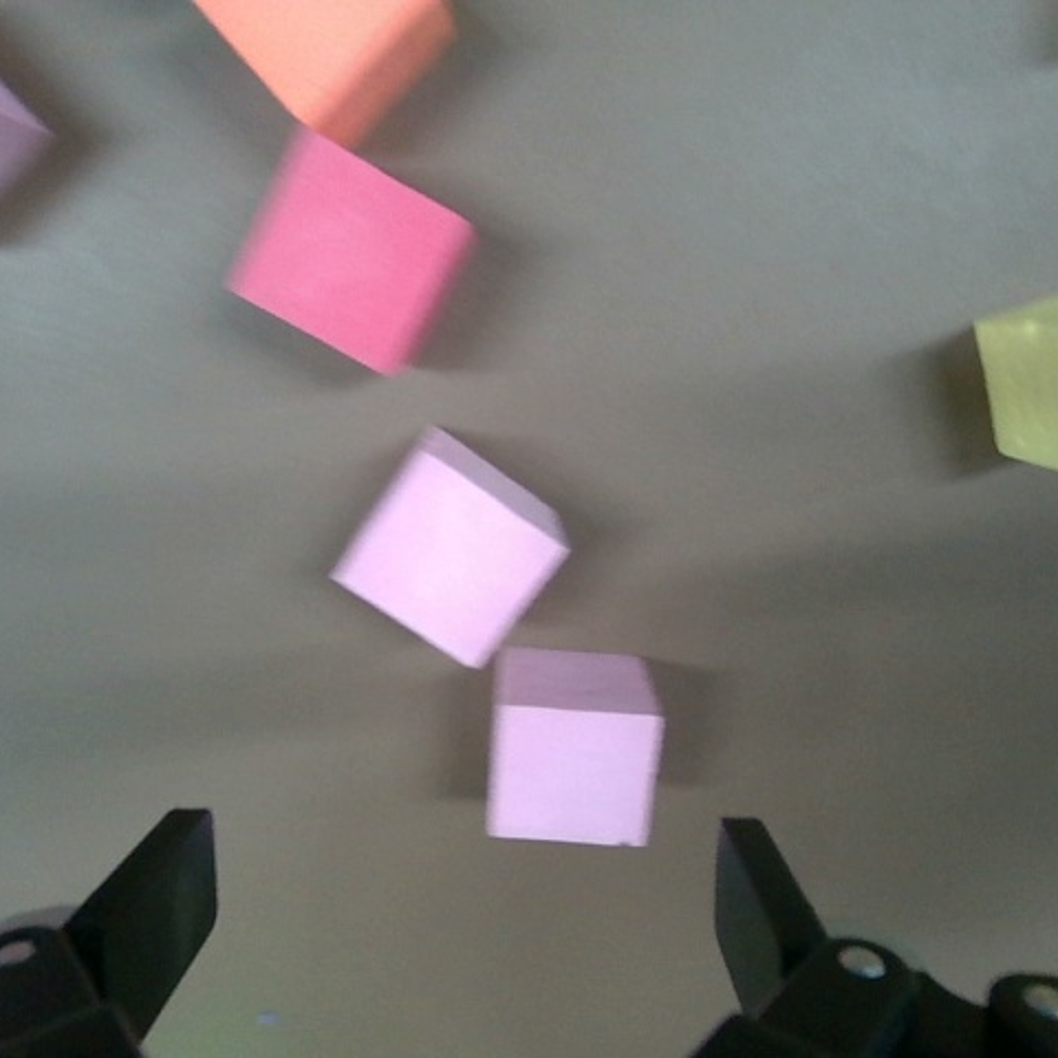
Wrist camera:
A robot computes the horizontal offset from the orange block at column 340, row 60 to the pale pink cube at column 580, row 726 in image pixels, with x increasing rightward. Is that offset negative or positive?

Positive.

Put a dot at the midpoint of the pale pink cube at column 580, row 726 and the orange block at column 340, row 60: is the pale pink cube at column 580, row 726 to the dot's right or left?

Right.

